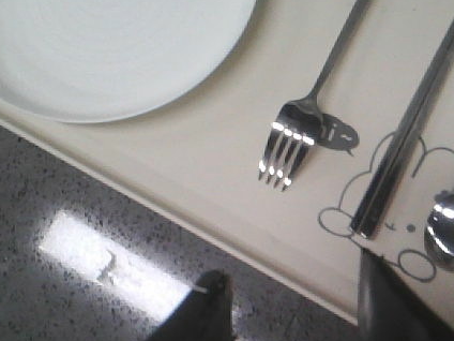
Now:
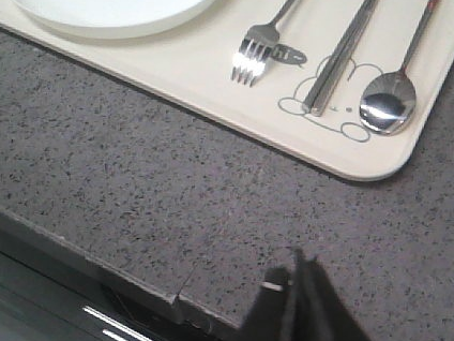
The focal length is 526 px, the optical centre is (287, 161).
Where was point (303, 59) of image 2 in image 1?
[354, 140]
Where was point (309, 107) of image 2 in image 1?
[359, 230]
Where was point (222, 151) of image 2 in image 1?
[248, 290]
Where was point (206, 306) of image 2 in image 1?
out of view
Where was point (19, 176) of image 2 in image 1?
[20, 327]
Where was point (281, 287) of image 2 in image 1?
on the gripper
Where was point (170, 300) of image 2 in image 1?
out of view
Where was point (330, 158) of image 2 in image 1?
hidden
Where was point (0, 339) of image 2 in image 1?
hidden
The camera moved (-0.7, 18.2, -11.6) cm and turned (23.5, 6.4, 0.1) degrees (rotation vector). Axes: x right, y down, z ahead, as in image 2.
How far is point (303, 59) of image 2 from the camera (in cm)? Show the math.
Match in image 1: (354, 140)
Lens distortion: small
Corrected for the turn = (354, 140) rotated by (-23.5, -6.4, -0.1) degrees = (297, 365)
Disparity in y = 365 - 59 = 306 px
Pixels from centre = 365 - 161 = 204 px
Depth = (focal length * move down - pixels from centre * move ahead) / disparity = (526 * 18.2 - 204 * (-11.6)) / 306 = (9573.2 - (-2366.4)) / 306 = 11939.6 / 306 = 39.0 cm
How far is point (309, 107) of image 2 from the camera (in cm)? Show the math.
Match in image 1: (359, 230)
Lens distortion: small
Corrected for the turn = (359, 230) rotated by (-23.5, -6.4, -0.1) degrees = (306, 475)
Disparity in y = 475 - 107 = 368 px
Pixels from centre = 475 - 161 = 314 px
Depth = (focal length * move down - pixels from centre * move ahead) / disparity = (526 * 18.2 - 314 * (-11.6)) / 368 = (9573.2 - (-3642.4)) / 368 = 13215.6 / 368 = 35.9 cm
